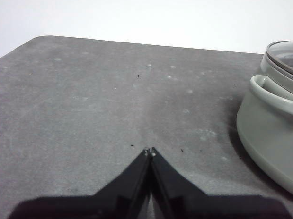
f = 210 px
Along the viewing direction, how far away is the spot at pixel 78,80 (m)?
Looks like 0.472 m.
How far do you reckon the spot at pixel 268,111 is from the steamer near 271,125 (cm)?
Roughly 1.6 cm.
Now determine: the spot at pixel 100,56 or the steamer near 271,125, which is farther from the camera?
the spot at pixel 100,56
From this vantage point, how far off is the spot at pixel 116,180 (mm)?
It's roughly 90 mm from the lens.
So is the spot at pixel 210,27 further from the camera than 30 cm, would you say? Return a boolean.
True
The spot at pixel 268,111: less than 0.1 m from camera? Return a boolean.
False
